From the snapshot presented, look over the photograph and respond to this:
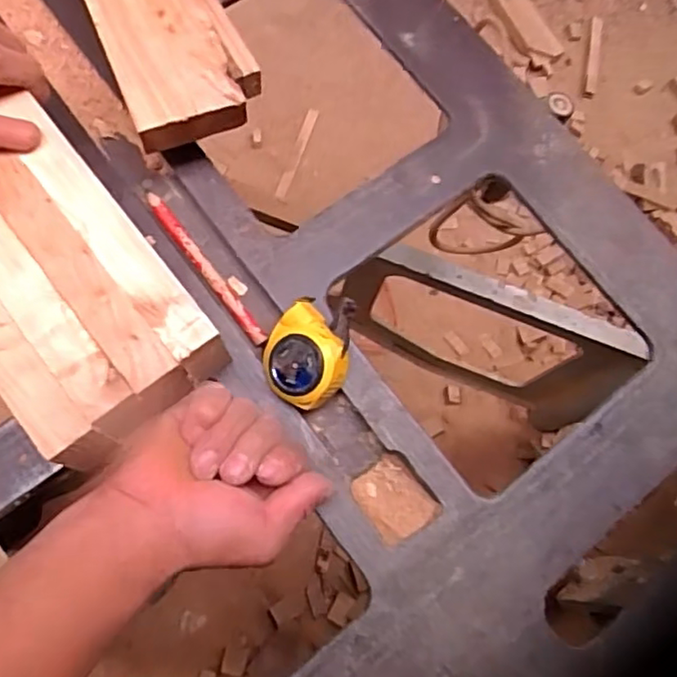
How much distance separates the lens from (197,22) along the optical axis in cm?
44.7

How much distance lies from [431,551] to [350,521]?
2.26 inches

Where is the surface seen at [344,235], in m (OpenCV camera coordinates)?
(0.005, -0.077, 0.477)

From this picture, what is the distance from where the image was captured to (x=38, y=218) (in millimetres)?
377

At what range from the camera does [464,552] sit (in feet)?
1.383

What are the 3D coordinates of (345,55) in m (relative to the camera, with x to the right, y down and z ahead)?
(0.016, -0.654, 1.458)

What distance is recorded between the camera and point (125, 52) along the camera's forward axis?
43.7 centimetres

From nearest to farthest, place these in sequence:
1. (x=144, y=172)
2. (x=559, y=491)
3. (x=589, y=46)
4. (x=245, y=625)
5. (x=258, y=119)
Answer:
(x=559, y=491) → (x=144, y=172) → (x=245, y=625) → (x=258, y=119) → (x=589, y=46)

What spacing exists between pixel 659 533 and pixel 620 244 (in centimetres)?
25.2

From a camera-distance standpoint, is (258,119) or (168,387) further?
(258,119)

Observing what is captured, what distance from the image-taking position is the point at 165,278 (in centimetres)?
37.4

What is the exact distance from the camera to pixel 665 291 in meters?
0.488

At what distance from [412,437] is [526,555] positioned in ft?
0.351

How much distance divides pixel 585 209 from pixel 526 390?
1.781 feet

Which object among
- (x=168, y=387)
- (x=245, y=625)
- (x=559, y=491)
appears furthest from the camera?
(x=245, y=625)

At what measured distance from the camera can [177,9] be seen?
0.447 metres

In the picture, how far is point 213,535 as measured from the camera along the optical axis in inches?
13.34

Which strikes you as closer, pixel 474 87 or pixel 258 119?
pixel 474 87

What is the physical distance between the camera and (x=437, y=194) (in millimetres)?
494

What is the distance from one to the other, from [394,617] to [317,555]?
2.642ft

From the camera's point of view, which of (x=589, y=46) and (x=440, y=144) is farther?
(x=589, y=46)

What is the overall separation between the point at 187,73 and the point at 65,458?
0.268m

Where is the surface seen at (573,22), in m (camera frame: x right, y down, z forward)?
(0.592, -0.796, 1.591)
